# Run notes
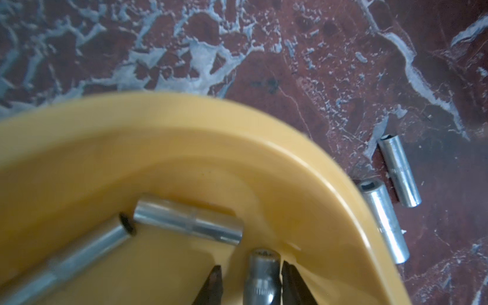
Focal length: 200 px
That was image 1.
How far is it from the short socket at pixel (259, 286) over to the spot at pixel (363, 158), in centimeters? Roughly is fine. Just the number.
10
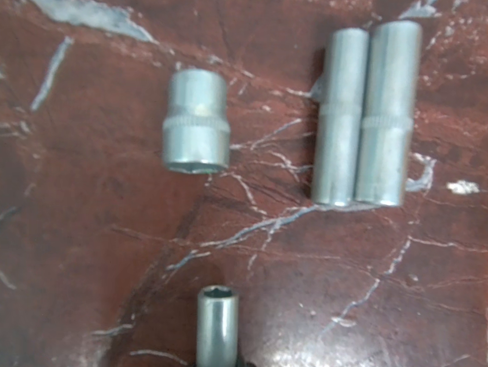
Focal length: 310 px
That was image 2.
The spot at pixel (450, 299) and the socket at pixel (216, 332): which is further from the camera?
spot at pixel (450, 299)
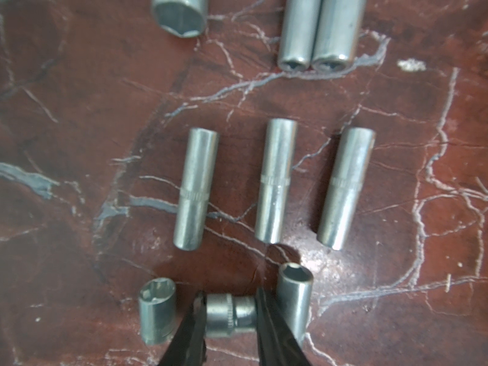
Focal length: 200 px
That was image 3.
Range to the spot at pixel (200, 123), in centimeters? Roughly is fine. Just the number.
8
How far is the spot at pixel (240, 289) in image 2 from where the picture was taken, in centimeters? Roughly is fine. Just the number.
10
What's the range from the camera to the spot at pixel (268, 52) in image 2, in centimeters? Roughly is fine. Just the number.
10
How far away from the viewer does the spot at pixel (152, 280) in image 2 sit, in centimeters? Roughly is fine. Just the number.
9
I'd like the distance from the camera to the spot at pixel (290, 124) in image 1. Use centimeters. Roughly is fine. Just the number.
11
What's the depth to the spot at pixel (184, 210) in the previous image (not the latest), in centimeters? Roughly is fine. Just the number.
9
